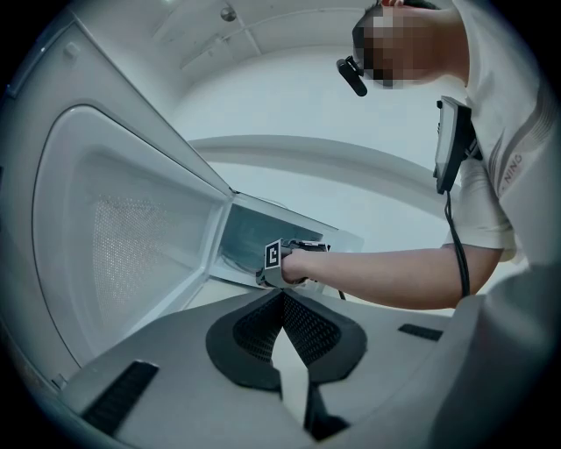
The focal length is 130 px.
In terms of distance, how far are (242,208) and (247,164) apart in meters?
0.745

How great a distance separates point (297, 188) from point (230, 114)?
90.3 cm

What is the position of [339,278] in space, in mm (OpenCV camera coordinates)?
(96, 89, 200)

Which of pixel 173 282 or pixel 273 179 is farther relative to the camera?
pixel 273 179

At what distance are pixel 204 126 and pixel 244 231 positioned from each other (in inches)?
47.26

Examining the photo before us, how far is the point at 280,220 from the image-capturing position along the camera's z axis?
371 millimetres

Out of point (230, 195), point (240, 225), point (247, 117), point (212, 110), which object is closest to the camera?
point (230, 195)

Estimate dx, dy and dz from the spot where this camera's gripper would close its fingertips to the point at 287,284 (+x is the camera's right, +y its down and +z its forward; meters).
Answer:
(0.003, 0.069, 0.146)

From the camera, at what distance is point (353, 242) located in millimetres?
386

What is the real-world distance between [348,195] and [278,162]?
0.509 m

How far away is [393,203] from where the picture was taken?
613 mm

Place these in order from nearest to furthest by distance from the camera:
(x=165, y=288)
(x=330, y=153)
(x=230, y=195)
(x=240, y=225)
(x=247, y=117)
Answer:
(x=165, y=288) < (x=230, y=195) < (x=240, y=225) < (x=330, y=153) < (x=247, y=117)

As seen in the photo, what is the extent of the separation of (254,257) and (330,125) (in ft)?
2.610

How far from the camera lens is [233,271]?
35.1 centimetres

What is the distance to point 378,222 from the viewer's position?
0.633m

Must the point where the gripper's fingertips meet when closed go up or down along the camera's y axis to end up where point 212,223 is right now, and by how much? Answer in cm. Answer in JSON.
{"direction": "up", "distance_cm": 5.7}

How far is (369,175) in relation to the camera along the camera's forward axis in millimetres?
670

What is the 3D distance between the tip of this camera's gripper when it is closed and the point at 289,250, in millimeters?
165

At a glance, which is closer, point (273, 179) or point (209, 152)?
point (273, 179)

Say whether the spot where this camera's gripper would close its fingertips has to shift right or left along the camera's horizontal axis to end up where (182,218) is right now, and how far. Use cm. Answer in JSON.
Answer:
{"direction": "left", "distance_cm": 14.0}

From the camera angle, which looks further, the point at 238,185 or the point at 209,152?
the point at 209,152

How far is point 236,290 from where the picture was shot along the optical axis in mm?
334

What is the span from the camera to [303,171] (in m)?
0.801

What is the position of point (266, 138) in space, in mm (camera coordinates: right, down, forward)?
(-102, -568, 782)

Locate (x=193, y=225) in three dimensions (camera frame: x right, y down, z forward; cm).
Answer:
(-14.5, 0.2, 19.5)

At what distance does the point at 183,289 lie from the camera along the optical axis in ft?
0.610

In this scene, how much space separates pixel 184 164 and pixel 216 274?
1.013ft
